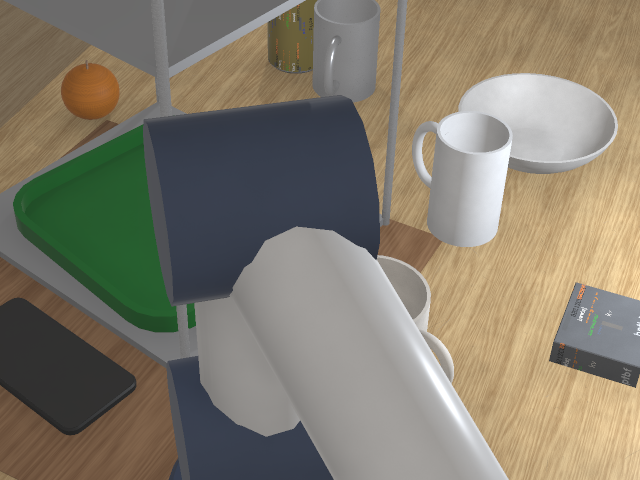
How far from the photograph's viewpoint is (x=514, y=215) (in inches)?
44.48

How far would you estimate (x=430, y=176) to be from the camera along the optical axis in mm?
1124

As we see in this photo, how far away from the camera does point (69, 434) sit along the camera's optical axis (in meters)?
0.901

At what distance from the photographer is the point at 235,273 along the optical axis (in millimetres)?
627

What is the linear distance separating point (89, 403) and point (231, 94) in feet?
1.574

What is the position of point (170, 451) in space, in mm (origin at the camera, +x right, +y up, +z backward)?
(-118, -167, -894)

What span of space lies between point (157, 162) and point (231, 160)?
0.040m

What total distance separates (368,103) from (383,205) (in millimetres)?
216

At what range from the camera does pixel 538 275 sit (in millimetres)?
1062

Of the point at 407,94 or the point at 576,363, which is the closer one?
the point at 576,363

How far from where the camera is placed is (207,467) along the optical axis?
0.723m

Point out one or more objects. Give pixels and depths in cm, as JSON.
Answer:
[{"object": "bowl", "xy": [546, 120], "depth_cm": 124.5}, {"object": "phone", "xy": [57, 369], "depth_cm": 94.6}]

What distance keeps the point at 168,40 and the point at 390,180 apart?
0.351 meters

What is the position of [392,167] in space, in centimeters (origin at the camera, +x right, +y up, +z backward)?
(6.8, 6.8, -106.7)

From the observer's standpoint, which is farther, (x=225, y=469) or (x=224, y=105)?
(x=224, y=105)

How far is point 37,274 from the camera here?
3.396ft

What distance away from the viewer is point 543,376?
37.98 inches

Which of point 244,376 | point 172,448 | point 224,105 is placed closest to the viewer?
point 244,376
